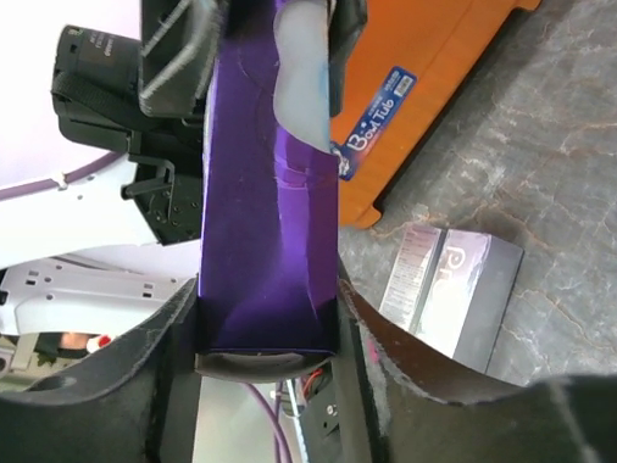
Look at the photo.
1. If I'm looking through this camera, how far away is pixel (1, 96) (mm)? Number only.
609
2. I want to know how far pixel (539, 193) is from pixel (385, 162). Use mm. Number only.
155
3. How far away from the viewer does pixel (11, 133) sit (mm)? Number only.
637
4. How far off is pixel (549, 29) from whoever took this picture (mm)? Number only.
417
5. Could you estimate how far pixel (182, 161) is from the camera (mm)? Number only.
313
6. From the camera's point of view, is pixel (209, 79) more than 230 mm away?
Nope
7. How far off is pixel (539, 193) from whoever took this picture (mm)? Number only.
378
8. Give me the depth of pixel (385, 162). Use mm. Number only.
489
